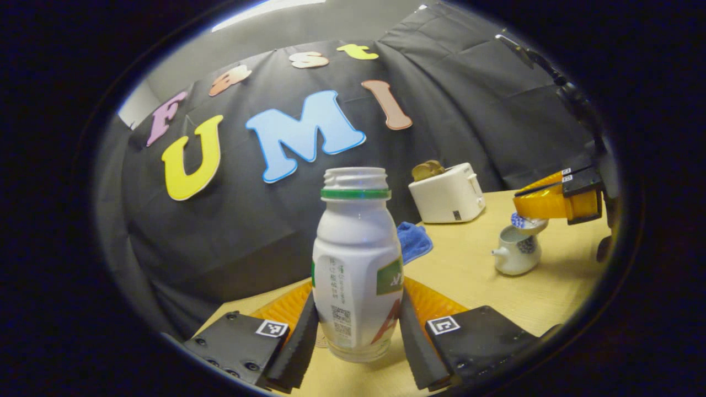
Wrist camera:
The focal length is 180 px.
Identify the one closer to the camera: pixel (221,102) or the blue cloth seen at (412,240). Reply in plain English. It looks like the blue cloth seen at (412,240) is nearer.
how far away is the toaster seen at (448,193) from the camera in this shot
Reply in plain English. Roughly 44.0 cm.
How far off is the blue cloth seen at (412,240) from the toaster seen at (448,193)? Reply in plain English. Roughly 17.9 cm.
